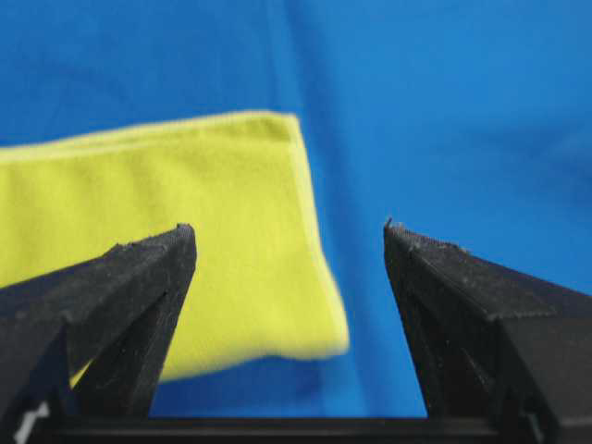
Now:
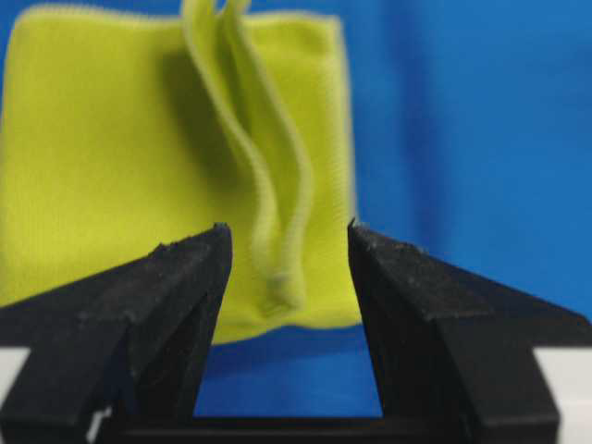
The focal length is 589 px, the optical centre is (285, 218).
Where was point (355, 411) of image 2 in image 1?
out of view
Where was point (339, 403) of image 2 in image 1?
out of view
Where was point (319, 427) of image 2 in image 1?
on the gripper
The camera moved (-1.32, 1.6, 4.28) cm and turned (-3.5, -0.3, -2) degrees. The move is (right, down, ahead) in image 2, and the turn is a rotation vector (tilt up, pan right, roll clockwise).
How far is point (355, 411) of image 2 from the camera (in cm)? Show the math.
In image 1: out of view, so can't triangulate
Depth by eye: about 24.7 cm
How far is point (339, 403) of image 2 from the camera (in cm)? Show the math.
In image 1: out of view, so can't triangulate
Depth by eye: about 24.8 cm
